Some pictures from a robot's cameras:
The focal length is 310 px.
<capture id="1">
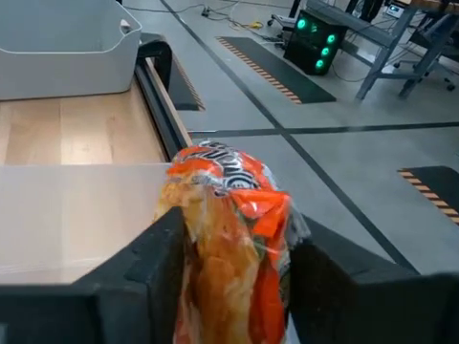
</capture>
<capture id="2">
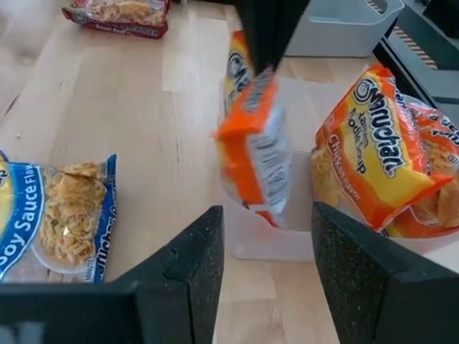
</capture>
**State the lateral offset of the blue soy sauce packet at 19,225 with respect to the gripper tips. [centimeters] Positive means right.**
-14.9

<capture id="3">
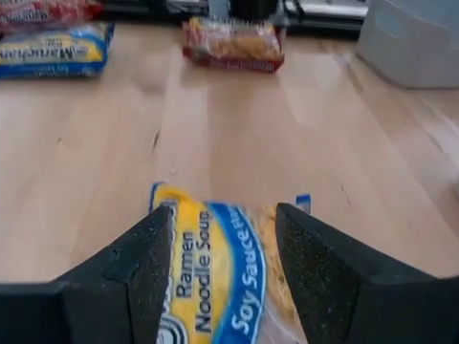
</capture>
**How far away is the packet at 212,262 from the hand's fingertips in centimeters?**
6.7

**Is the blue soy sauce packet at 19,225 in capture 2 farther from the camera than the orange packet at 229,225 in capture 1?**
Yes

